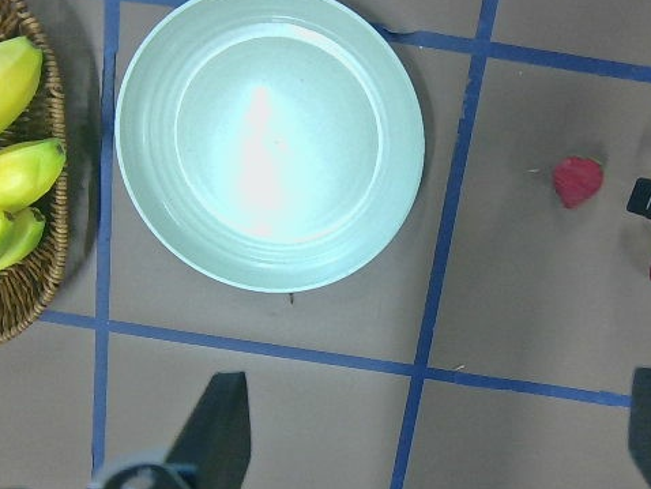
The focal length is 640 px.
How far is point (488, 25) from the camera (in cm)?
40.3
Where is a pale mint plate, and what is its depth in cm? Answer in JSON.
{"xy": [270, 128], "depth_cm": 41.9}
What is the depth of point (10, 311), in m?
0.435
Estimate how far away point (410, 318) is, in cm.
46.4
